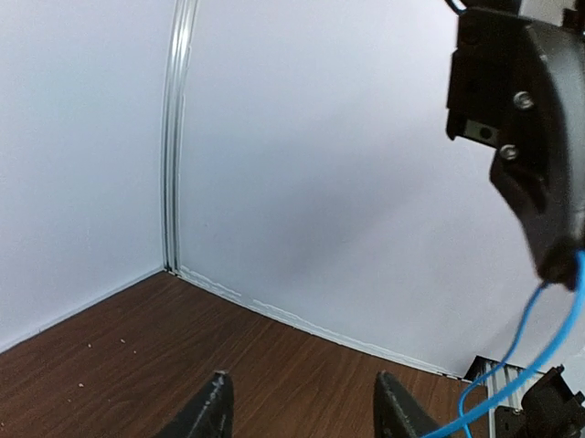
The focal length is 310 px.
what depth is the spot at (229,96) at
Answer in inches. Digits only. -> 21.5
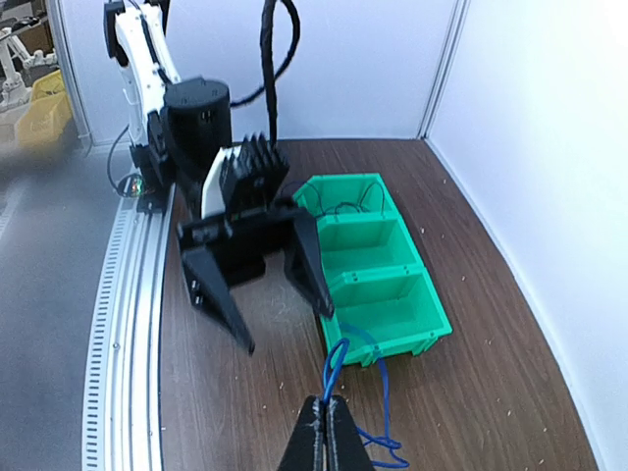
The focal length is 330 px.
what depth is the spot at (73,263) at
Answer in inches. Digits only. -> 20.9
